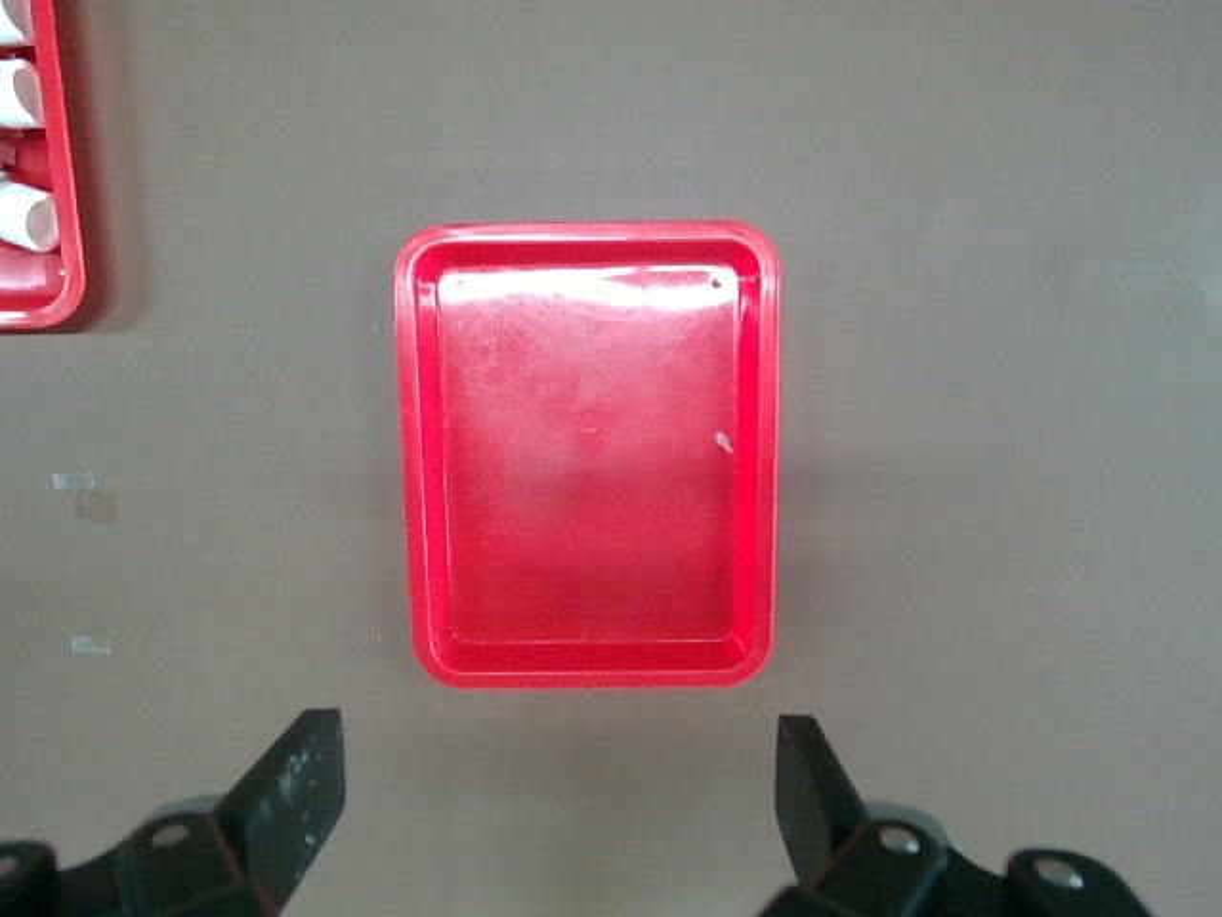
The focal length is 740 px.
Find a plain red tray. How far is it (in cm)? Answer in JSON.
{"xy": [592, 371], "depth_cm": 54.3}
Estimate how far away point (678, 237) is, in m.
0.504
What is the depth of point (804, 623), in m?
0.571
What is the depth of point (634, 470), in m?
0.553
